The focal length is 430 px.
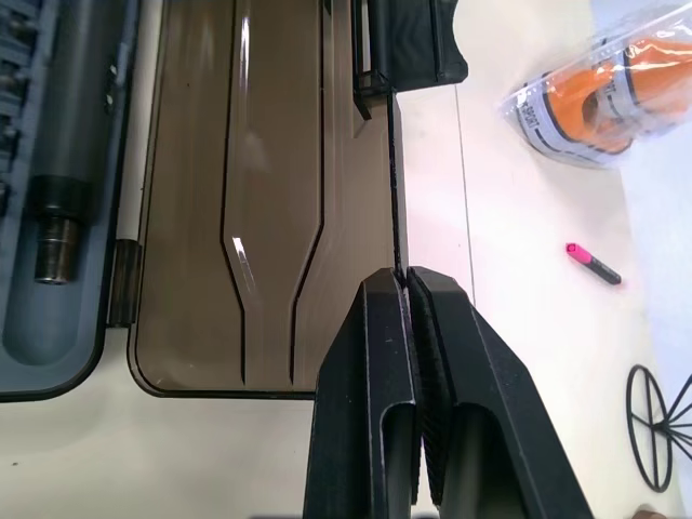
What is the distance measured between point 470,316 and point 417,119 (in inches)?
9.95

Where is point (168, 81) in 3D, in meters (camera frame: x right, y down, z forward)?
(-0.065, -0.066, 0.158)

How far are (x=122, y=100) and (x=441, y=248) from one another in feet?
0.656

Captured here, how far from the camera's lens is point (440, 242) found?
28.3cm

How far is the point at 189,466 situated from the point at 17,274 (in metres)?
0.079

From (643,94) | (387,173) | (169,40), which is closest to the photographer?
(387,173)

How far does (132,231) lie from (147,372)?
47 mm

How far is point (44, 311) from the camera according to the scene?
12.5 cm

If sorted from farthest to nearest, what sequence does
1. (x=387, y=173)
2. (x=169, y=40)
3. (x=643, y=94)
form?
(x=643, y=94)
(x=169, y=40)
(x=387, y=173)

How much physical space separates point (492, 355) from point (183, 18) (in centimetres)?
16.5

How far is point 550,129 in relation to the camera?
390 millimetres

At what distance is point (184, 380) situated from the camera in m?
0.137

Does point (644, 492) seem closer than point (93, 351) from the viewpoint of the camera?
No

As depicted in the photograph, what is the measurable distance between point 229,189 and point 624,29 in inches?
15.43

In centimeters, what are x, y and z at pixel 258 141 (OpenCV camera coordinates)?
(-2.7, -3.9, 14.1)

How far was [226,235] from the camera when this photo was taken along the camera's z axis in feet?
0.457

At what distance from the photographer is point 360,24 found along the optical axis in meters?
0.125

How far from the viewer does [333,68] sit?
132mm

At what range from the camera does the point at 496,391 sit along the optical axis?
0.201ft

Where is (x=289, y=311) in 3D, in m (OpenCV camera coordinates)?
(-0.016, 0.016, 0.129)

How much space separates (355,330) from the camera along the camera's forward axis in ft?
0.240

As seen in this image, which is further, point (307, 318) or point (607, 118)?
point (607, 118)

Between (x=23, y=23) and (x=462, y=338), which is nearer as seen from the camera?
(x=462, y=338)
